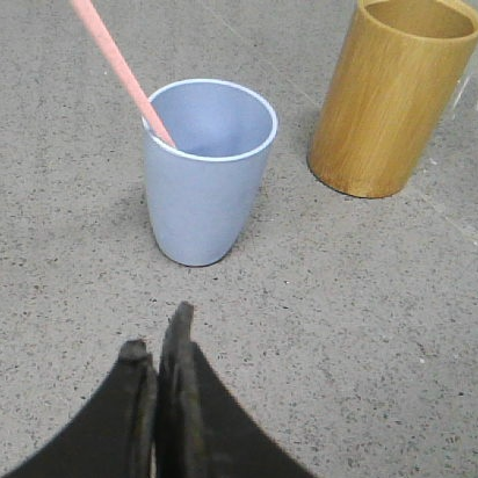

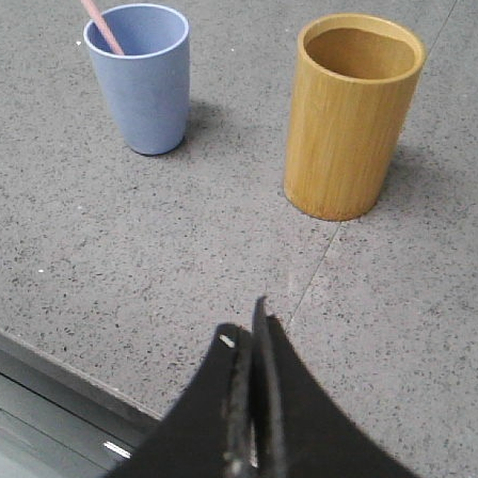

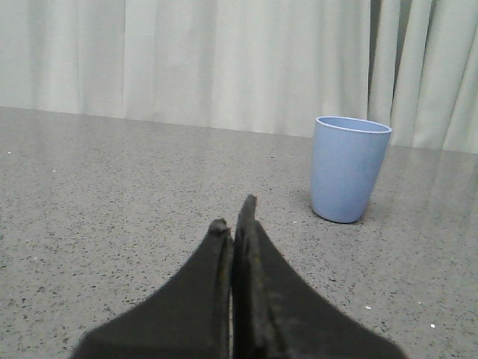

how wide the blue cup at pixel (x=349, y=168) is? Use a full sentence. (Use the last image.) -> Edge to edge, the blue cup at pixel (x=349, y=168) spans 6.9 cm.
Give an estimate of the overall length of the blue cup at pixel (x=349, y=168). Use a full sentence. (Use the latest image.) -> From one end to the other, the blue cup at pixel (x=349, y=168) is roughly 12.3 cm.
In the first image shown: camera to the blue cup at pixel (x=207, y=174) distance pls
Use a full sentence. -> The blue cup at pixel (x=207, y=174) appears at a camera distance of 30.9 cm.
